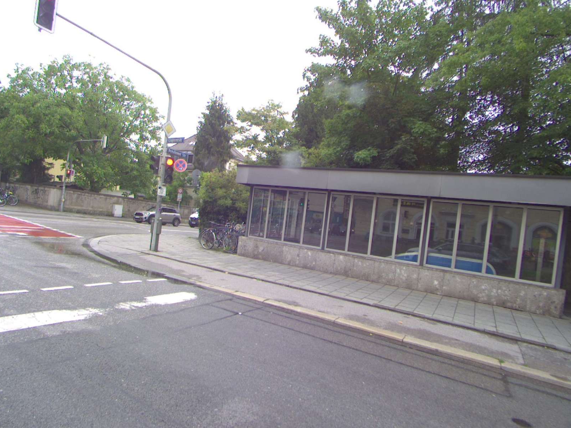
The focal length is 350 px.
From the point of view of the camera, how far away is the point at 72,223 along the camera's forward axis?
18167 mm

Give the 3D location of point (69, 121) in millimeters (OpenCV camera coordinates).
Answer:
(-15918, -6538, 25218)

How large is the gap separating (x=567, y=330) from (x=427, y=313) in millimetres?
2841

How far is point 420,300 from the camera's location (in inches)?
329

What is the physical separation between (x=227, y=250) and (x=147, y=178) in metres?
23.8

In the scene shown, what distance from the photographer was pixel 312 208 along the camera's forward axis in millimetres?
15479

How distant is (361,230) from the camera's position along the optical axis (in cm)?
1443

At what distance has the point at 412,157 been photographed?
11.1 metres

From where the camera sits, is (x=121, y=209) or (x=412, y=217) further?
(x=121, y=209)

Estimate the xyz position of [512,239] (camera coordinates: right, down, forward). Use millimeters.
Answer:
(7498, 813, 12068)

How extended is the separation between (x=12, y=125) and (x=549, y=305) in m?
32.7

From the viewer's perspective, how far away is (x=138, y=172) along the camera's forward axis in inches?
1271

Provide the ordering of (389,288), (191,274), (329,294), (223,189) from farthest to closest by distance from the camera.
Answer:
(223,189) → (389,288) → (191,274) → (329,294)

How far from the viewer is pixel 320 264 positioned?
35.7 feet

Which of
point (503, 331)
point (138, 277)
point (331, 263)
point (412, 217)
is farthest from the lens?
point (138, 277)

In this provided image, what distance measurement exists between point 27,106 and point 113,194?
45.1 ft

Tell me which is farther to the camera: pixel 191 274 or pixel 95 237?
pixel 95 237

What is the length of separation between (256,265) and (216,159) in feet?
127

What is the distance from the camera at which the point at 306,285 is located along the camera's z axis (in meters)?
8.43

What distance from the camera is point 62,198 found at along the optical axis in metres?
26.9

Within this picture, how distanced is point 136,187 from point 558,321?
31.9m

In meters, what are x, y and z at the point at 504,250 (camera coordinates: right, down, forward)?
(7.29, 1.19, 12.13)
